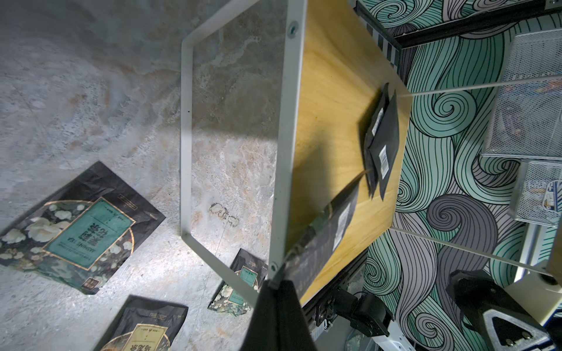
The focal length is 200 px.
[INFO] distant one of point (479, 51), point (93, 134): Point (479, 51).
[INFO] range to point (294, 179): 11 centimetres.
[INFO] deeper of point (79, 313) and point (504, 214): Point (504, 214).
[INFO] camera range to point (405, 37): 67 centimetres.
